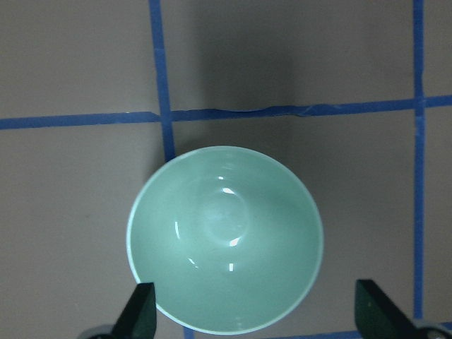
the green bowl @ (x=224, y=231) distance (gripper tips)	15 cm
